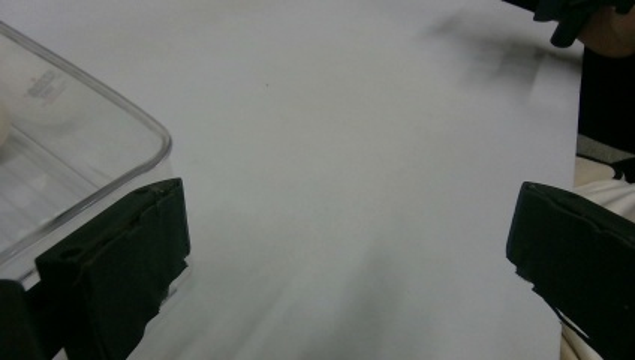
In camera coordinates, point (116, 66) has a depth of 0.24 metres.
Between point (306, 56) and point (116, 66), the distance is 0.15 metres.
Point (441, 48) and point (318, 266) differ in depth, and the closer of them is point (318, 266).
